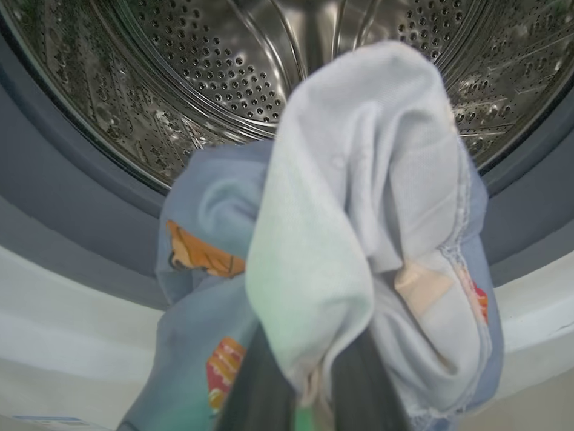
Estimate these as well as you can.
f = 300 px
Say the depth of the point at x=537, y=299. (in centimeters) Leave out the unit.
15.4
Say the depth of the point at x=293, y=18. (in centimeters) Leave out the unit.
33.0
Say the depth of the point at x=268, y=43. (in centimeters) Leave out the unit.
34.8
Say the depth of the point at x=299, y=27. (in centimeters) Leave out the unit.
33.5
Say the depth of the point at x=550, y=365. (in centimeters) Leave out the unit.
17.9
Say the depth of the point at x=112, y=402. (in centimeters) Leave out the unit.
19.0
